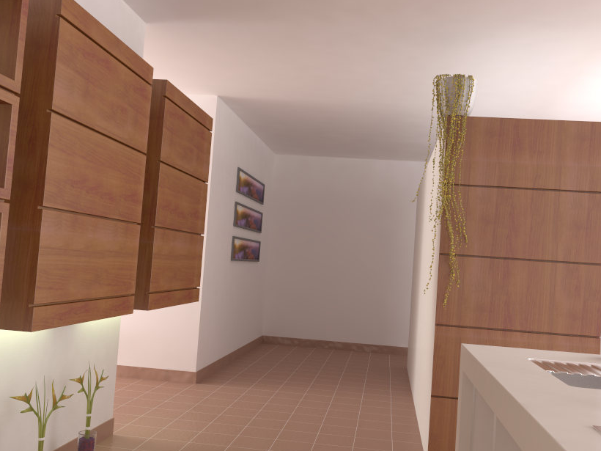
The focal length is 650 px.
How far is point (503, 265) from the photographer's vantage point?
3.63 metres

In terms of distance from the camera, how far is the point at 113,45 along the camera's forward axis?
2747 millimetres

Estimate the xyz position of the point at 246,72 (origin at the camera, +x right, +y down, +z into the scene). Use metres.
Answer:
(-0.41, -1.16, 4.92)

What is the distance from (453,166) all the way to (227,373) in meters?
3.38

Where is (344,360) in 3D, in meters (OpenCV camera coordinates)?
(0.50, 1.55, 7.47)

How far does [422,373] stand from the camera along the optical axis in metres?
4.51

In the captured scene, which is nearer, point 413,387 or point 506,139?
point 506,139

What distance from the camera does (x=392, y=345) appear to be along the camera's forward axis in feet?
27.3

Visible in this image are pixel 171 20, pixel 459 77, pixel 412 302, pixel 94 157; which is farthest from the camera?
pixel 412 302

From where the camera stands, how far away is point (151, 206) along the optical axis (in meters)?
3.37

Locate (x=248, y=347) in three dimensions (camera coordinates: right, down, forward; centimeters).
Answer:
(-61, 144, 764)

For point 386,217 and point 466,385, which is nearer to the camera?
point 466,385

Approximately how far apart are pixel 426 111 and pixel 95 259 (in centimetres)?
377

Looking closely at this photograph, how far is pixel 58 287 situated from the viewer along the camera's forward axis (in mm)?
2411

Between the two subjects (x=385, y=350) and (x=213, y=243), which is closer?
(x=213, y=243)

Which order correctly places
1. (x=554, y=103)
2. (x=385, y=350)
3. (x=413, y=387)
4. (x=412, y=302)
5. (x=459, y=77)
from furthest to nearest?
1. (x=385, y=350)
2. (x=412, y=302)
3. (x=413, y=387)
4. (x=554, y=103)
5. (x=459, y=77)

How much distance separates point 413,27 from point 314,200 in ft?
16.1

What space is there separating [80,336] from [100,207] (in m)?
1.01

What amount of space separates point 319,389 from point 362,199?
11.1ft

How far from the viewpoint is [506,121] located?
145 inches

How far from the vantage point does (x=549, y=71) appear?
436 cm

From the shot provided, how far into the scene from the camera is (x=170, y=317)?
5635mm

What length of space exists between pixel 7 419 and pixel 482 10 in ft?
9.95
